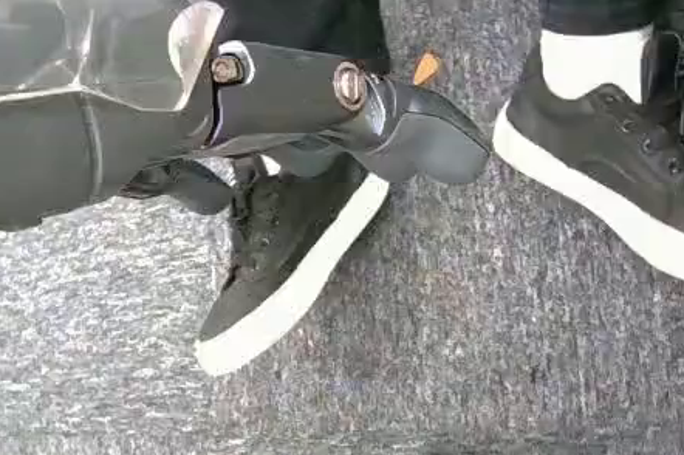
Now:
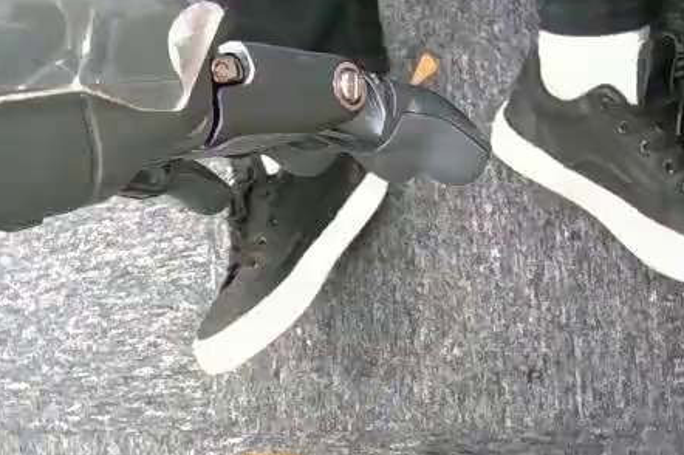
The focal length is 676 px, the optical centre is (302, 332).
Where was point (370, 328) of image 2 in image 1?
[372, 329]
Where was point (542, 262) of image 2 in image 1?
[545, 261]
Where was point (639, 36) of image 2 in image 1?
[642, 35]
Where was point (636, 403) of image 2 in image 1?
[640, 402]
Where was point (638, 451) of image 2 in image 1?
[642, 451]
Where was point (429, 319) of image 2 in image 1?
[431, 319]
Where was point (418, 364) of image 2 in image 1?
[421, 364]
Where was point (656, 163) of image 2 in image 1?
[660, 162]
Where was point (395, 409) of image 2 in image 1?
[397, 409]
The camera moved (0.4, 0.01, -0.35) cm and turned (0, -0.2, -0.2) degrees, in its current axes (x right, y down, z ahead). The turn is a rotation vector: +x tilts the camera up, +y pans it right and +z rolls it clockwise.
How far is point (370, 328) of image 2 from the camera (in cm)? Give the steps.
In image 1: (372, 329)
Lens distortion: small
Corrected for the turn = (372, 329) rotated by (0, 0.2, 0.2) degrees = (374, 329)
Parallax in x = 374 - 370 = 4 px, too small to triangulate
Depth by eye ≈ 75.5 cm
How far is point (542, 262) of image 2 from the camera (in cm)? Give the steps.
In image 1: (545, 261)
Lens distortion: small
Corrected for the turn = (545, 261) rotated by (0, 0.2, 0.2) degrees = (548, 262)
Parallax in x = 548 - 542 = 6 px, too small to triangulate
Depth by eye ≈ 69.4 cm
